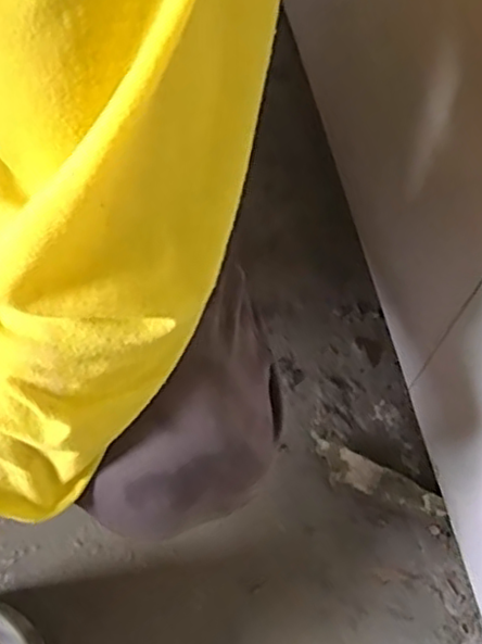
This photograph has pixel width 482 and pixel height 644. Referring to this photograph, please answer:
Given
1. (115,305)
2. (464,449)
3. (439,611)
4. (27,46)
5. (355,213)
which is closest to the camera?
(27,46)

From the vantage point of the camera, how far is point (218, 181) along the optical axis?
28.0 cm

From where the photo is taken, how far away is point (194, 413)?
0.340 m

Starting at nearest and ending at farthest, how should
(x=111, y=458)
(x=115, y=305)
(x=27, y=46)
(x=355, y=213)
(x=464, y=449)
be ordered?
(x=27, y=46) < (x=115, y=305) < (x=111, y=458) < (x=464, y=449) < (x=355, y=213)

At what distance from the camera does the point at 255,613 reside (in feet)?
2.027

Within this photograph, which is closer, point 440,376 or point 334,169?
point 440,376

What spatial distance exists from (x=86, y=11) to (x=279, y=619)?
0.547 metres

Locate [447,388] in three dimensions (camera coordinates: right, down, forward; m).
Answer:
(0.162, 0.052, 0.557)

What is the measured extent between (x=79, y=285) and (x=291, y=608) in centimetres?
45.2

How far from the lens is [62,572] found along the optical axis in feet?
2.083

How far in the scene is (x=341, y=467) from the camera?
647 millimetres

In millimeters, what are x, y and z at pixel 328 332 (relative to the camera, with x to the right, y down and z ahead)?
(87, 12, 713)

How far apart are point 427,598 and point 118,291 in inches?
18.81

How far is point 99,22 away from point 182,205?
86 millimetres

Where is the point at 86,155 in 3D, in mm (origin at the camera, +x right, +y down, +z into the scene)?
(-45, -48, 217)

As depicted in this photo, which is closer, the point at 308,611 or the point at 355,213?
the point at 308,611

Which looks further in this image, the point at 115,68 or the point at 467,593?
the point at 467,593

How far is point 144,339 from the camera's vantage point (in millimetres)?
298

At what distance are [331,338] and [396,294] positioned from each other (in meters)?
0.094

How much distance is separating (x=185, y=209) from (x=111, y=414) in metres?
0.101

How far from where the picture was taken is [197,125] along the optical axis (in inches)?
9.94

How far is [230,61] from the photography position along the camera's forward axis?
0.783 feet

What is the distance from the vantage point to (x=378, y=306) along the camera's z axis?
71.3 centimetres
